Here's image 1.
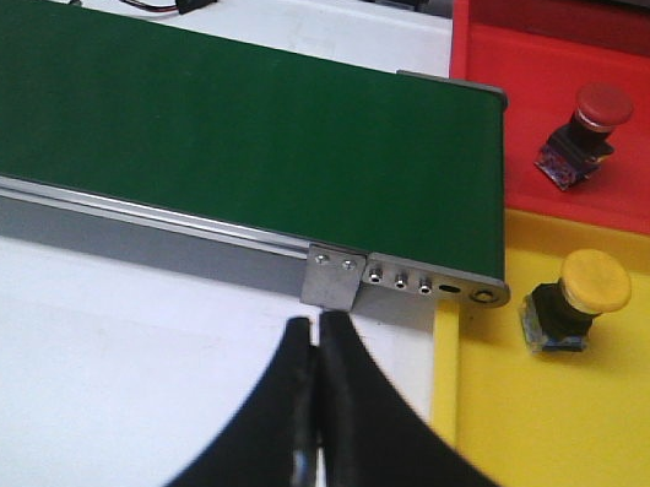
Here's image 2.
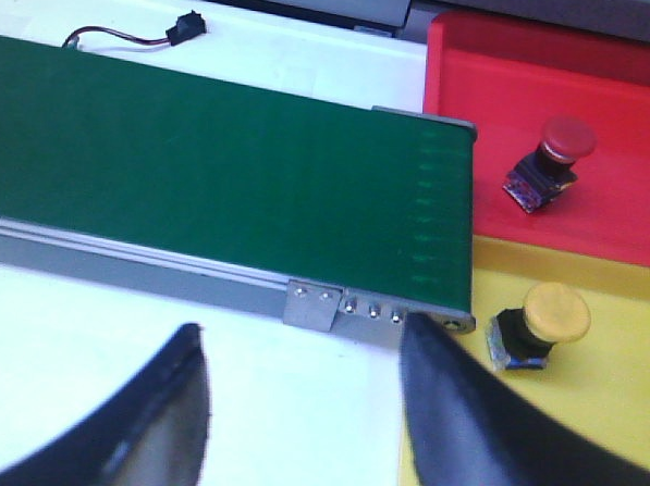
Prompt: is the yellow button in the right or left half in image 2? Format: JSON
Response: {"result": "right"}

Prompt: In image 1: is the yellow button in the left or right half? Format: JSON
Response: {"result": "right"}

